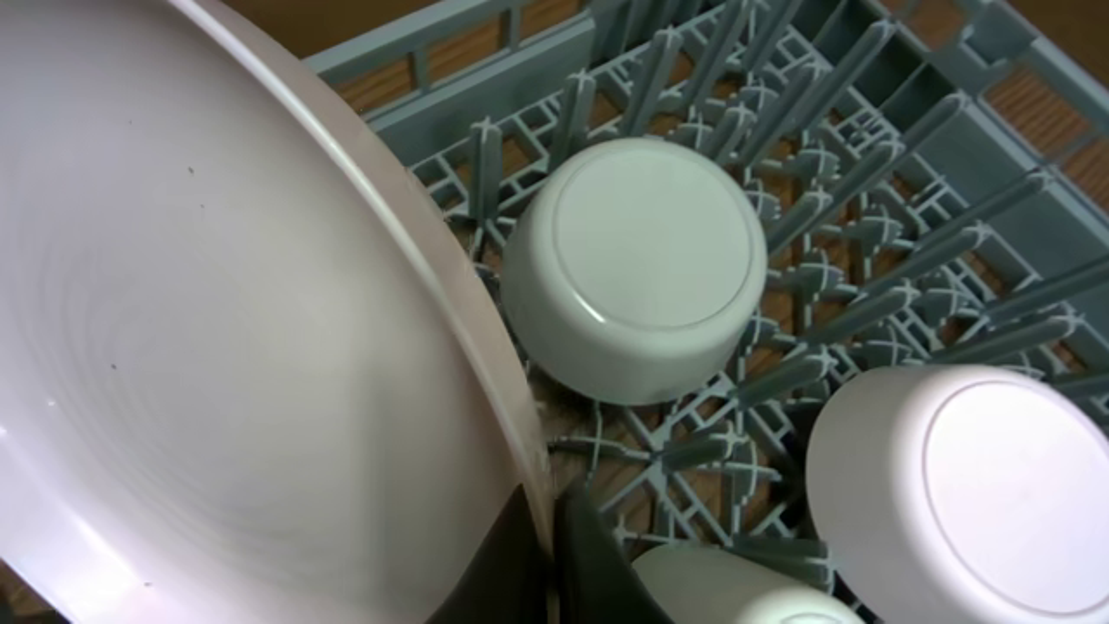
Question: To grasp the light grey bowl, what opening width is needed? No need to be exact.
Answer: 4 inches

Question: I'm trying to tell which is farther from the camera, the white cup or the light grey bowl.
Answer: the light grey bowl

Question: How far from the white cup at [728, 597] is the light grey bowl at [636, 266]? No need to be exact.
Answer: 5 inches

